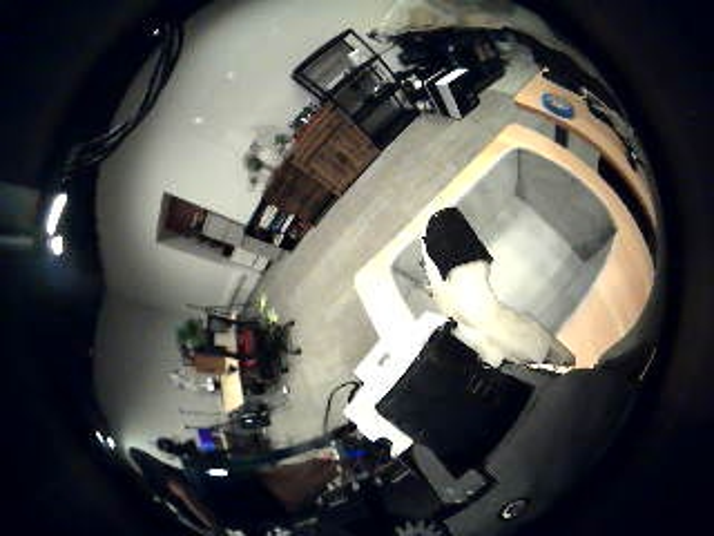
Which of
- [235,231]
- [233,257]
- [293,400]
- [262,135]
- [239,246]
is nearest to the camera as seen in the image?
[262,135]

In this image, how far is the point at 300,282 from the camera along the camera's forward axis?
217.1 cm

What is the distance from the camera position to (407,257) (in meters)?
0.295

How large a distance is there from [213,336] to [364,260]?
2316 mm

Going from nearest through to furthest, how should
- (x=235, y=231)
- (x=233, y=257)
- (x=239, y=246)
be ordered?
(x=235, y=231) < (x=239, y=246) < (x=233, y=257)

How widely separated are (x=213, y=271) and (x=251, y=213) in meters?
1.434

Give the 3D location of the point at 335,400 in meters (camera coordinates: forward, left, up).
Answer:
(1.203, 0.185, -1.190)

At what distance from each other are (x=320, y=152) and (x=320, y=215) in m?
0.864

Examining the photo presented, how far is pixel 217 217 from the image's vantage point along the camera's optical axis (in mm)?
1851

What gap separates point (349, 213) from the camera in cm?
193.4

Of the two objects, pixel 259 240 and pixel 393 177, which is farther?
pixel 259 240

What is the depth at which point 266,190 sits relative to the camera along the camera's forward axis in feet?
5.767

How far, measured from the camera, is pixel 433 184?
4.275 feet

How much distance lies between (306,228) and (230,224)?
1.127 meters

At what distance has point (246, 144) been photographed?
4.695 feet

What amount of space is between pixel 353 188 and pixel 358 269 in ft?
3.639

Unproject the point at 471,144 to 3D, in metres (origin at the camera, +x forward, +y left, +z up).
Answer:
(1.131, -1.049, 1.097)

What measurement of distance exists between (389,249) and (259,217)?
2.206 metres

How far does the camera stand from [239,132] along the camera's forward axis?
1.308m

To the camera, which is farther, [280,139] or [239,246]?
[239,246]

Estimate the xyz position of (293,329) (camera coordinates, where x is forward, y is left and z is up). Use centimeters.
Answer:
(196.5, 80.2, -82.5)

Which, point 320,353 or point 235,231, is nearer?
point 320,353

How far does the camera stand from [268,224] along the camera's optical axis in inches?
81.58
